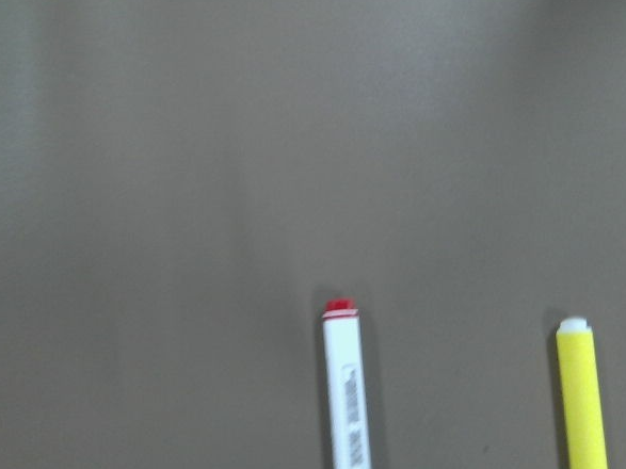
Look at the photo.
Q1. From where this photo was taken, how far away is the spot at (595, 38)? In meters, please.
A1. About 0.26 m.

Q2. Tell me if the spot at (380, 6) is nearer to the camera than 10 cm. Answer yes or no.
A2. No

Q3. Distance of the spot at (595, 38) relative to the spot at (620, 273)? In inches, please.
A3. approx 5 in

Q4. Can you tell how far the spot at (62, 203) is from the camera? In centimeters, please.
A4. Depth: 23 cm.

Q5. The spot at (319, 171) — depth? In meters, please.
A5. I'd estimate 0.24 m.

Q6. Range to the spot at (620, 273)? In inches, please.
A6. Estimated at 9 in.

